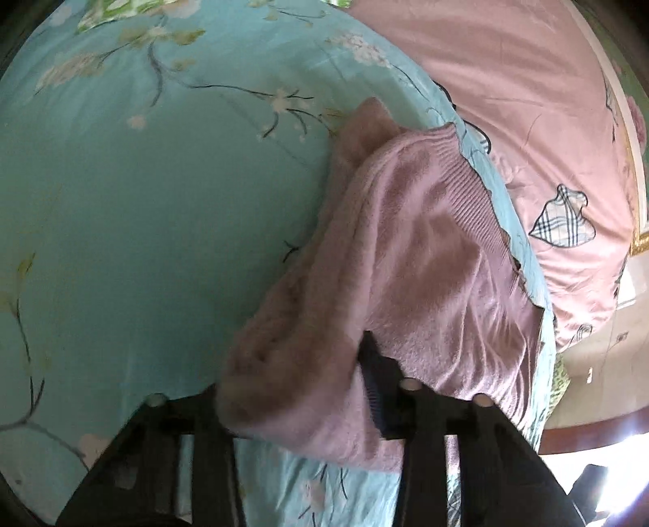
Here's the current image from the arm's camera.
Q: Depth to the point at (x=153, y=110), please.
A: about 0.097 meters
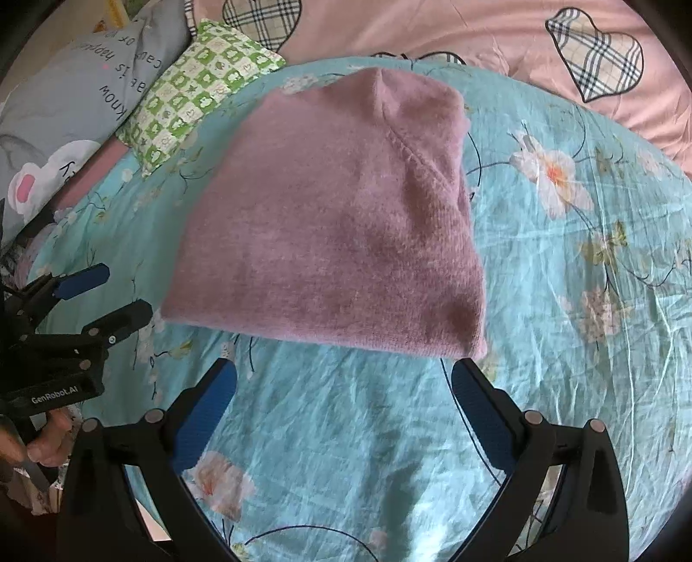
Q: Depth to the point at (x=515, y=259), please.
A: about 0.178 meters
